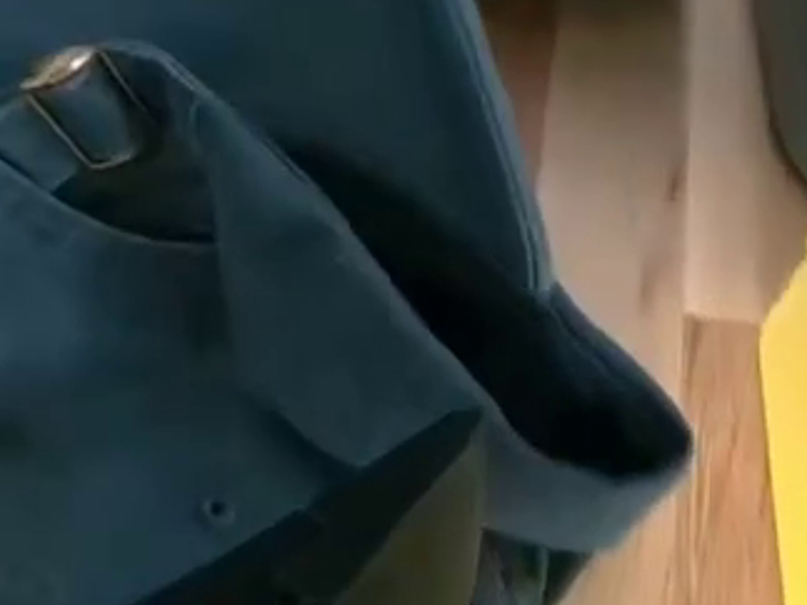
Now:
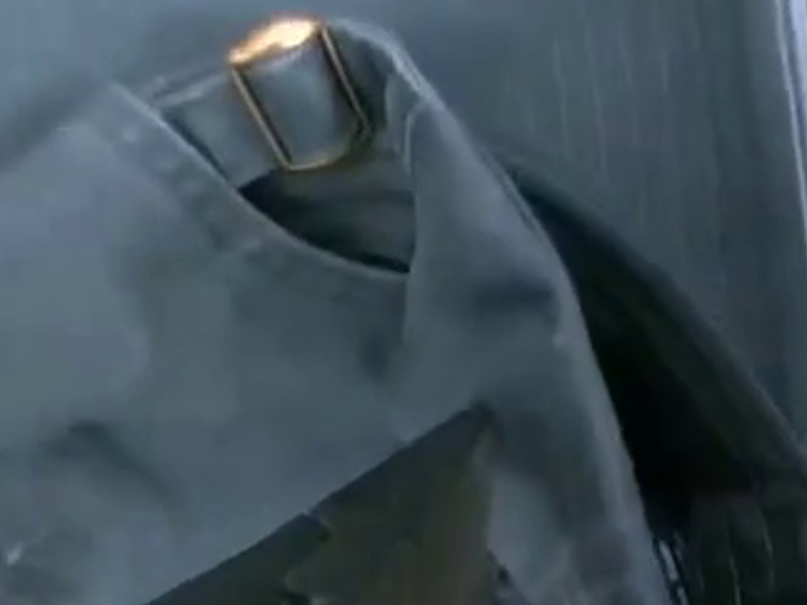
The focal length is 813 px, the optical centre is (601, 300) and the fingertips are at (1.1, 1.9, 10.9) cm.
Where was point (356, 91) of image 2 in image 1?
[140, 99]
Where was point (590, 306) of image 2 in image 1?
[359, 227]
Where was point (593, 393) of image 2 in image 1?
[380, 287]
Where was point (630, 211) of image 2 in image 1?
[366, 140]
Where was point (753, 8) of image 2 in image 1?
out of view
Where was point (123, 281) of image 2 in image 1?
out of view
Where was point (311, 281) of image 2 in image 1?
[132, 260]
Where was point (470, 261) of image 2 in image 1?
[264, 219]
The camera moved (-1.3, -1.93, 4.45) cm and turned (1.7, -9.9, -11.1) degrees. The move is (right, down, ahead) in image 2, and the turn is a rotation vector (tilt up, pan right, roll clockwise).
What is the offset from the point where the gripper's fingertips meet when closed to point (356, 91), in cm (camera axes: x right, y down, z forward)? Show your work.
In image 1: (140, 99)
Lens distortion: too large to triangulate
Estimated depth ≈ 12.9 cm
Right of the camera = (x - centre x) * depth / focal length = (356 - 601) * 12.9 / 813 = -3.9 cm
Down from the camera = (y - centre y) * depth / focal length = (91 - 300) * 12.9 / 813 = -3.3 cm
From the fingertips = (right, down, depth) - fingertips = (-3.9, -3.3, 12.9) - (1.1, 1.9, 10.9) = (-5.0, -5.2, 2.0) cm
Between the fingers? no
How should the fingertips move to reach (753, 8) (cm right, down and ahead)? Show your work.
In image 1: out of view, so can't triangulate
Estimated depth ≈ 10.1 cm
Right of the camera = (x - centre x) * depth / focal length = (753 - 601) * 10.1 / 813 = 1.9 cm
Down from the camera = (y - centre y) * depth / focal length = (8 - 300) * 10.1 / 813 = -3.6 cm
From the fingertips = (right, down, depth) - fingertips = (1.9, -3.6, 10.1) - (1.1, 1.9, 10.9) = (0.8, -5.5, -0.8) cm
Between the fingers? no
